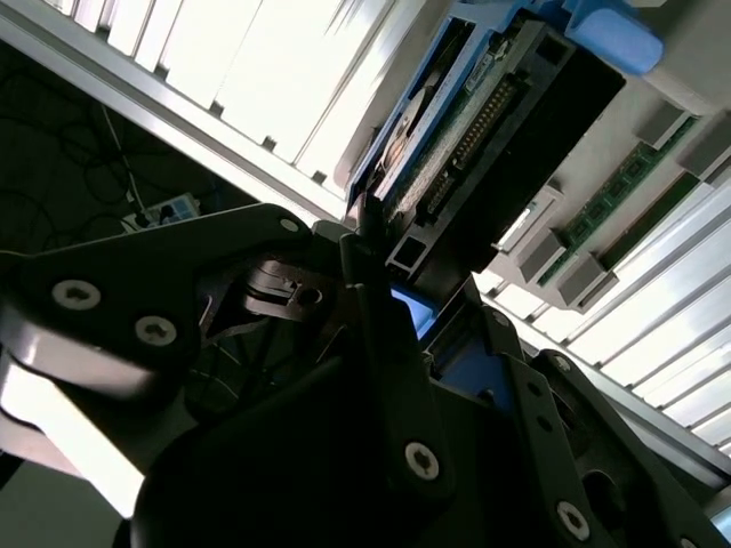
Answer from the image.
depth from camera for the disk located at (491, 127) 11.9 cm
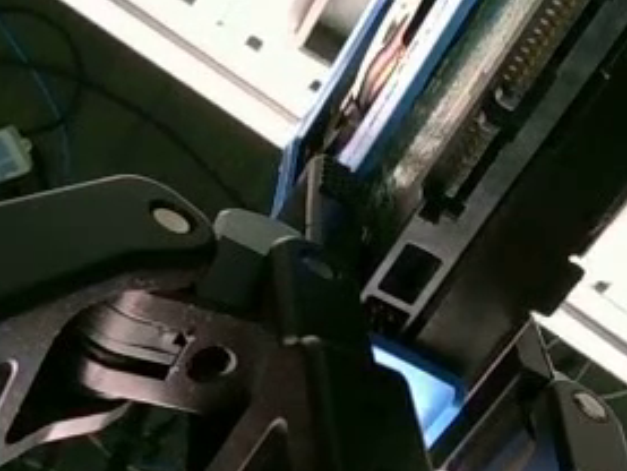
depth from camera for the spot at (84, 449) 169.3 cm
